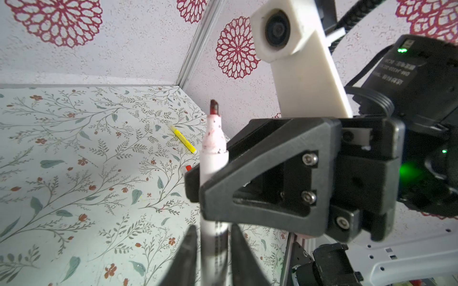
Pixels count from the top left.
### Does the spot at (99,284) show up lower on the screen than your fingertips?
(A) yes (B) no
A

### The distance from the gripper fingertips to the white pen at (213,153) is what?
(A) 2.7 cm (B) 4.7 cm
B

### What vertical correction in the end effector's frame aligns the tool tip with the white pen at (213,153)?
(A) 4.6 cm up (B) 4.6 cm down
A

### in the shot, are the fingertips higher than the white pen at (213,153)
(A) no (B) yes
A

